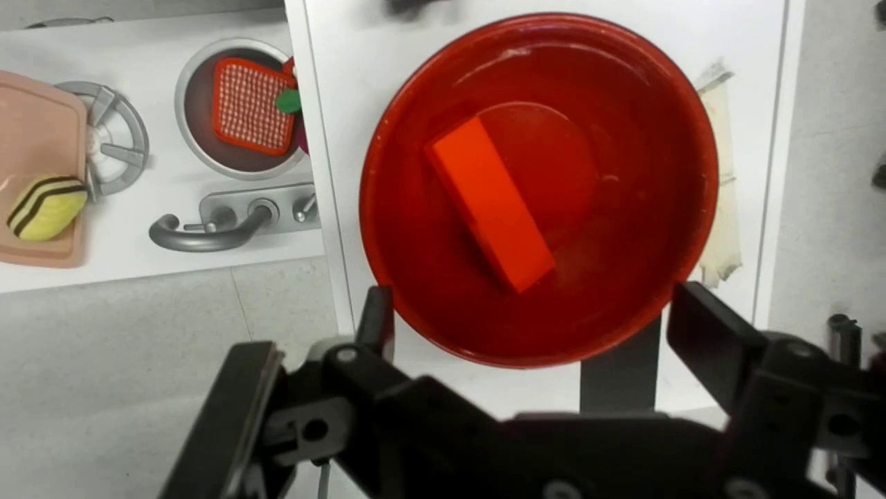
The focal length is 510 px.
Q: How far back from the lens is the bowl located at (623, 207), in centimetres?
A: The depth is 25.2cm.
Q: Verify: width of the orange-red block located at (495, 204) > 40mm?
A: Nope.
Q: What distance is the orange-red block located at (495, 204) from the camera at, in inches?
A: It's about 9.5in away.
